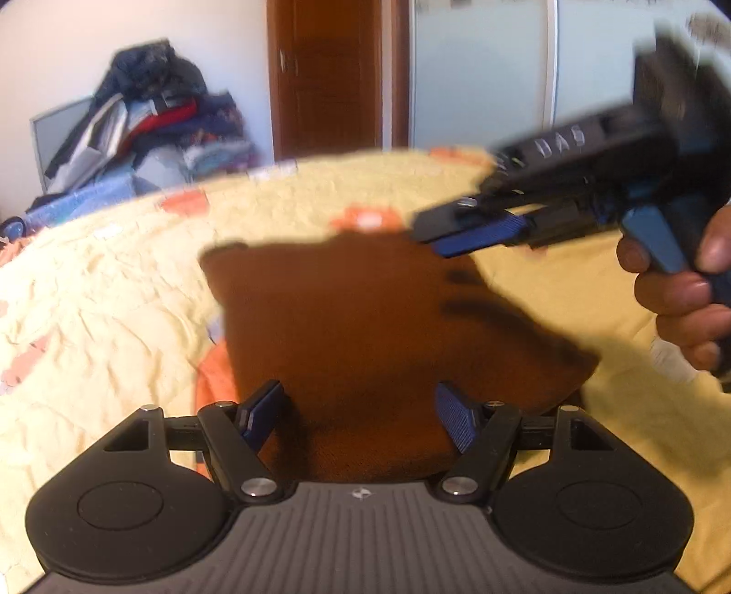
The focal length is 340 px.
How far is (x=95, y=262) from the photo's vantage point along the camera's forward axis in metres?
0.330

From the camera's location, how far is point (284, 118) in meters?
2.094

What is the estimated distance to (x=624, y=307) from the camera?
0.263 meters

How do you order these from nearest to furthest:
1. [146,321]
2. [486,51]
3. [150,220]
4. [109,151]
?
1. [146,321]
2. [150,220]
3. [486,51]
4. [109,151]

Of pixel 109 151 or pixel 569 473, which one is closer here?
pixel 569 473

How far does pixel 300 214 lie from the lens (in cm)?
41.9

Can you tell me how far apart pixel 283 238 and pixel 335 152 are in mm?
2337

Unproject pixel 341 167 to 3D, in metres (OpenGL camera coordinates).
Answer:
(-0.036, 0.250, -0.591)

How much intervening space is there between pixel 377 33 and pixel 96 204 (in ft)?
7.913

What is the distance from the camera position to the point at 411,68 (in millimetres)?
1229

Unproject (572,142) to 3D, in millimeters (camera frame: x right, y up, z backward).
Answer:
(76, 58, -96)

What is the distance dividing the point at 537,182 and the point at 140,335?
0.290 meters

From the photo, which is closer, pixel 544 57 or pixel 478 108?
pixel 544 57

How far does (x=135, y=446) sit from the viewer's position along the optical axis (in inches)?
2.94

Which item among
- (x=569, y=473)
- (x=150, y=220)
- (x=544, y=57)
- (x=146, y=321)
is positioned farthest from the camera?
(x=544, y=57)

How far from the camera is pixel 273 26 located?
166.3cm

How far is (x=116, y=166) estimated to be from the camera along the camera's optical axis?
1.326 metres

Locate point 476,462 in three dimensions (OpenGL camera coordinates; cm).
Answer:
(2.6, -3.5, -6.8)

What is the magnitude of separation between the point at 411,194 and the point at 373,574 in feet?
1.584

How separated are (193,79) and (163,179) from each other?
0.604m

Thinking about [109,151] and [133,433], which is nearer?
[133,433]

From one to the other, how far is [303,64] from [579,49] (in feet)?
6.399

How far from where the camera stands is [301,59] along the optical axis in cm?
190.3
